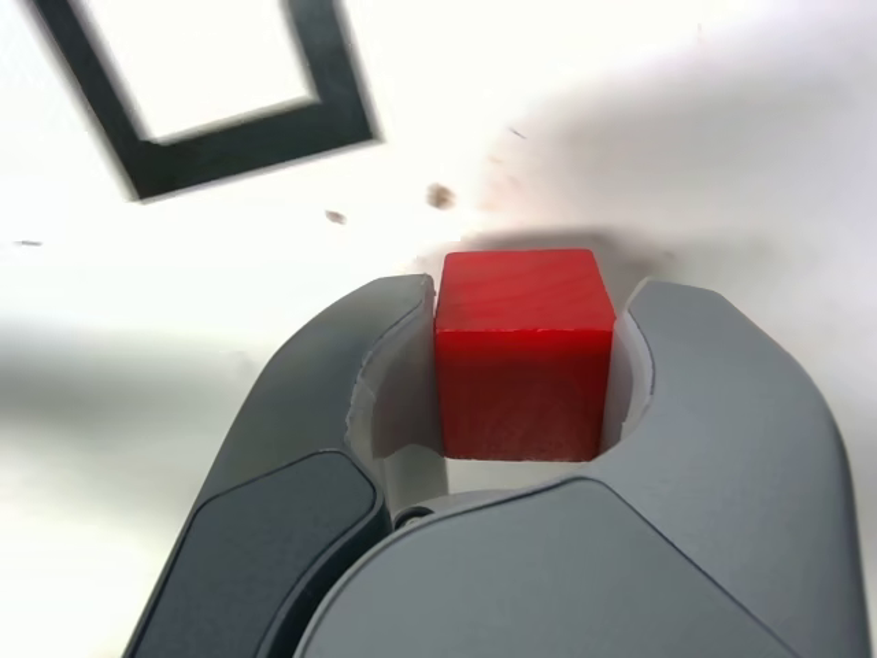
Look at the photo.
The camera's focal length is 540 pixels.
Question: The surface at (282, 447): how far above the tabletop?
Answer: 12 centimeters

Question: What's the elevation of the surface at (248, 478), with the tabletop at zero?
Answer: 13 centimeters

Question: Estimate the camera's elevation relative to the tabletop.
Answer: 18 centimeters

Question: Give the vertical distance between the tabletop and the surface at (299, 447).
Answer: 12 centimeters

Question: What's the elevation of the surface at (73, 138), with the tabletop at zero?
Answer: 0 centimeters

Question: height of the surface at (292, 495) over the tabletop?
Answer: 13 centimeters

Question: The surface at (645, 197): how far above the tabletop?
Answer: 0 centimeters

